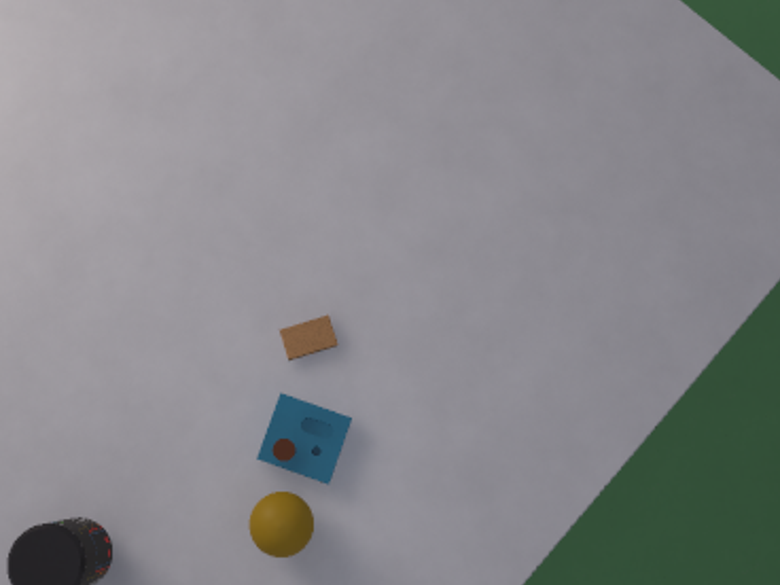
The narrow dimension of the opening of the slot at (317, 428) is 16 millimetres.
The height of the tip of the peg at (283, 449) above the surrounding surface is 9 millimetres.
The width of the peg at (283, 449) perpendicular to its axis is 24 millimetres.
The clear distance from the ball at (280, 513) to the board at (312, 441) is 22 millimetres.
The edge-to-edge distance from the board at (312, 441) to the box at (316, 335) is 37 millimetres.
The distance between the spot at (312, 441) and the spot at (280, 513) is 91 millimetres.
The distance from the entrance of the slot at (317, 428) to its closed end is 8 millimetres.
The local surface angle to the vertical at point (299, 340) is 90°.
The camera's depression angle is 78°.
